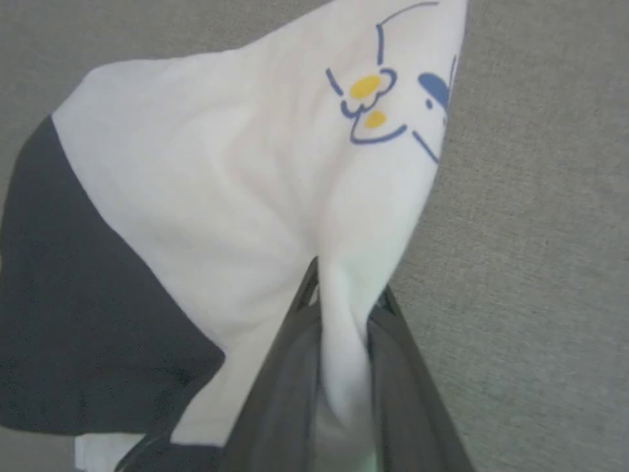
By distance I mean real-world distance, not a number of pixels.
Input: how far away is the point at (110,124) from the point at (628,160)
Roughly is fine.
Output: 274 mm
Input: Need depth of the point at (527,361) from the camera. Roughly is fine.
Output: 132 mm
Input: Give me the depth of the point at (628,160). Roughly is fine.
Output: 145 mm
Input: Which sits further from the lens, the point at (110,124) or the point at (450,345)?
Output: the point at (110,124)
